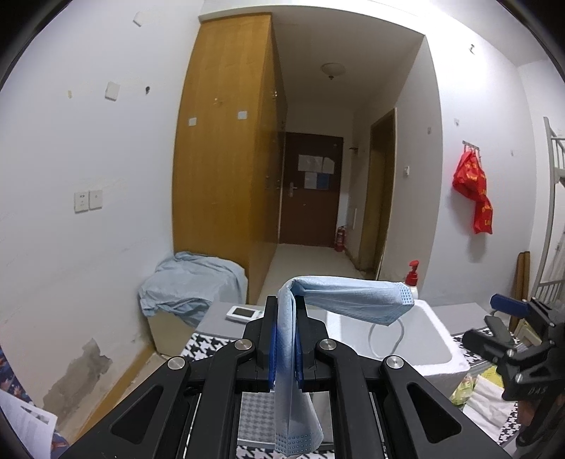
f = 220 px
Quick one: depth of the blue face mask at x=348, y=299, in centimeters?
~11.1 centimeters

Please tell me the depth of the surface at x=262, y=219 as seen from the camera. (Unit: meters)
~1.958 meters

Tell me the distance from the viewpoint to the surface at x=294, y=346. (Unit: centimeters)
~8.6 centimeters

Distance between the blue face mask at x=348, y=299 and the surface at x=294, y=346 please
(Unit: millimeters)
~41 millimeters

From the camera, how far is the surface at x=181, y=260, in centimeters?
~141.8 centimeters

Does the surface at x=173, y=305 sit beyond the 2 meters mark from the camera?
No

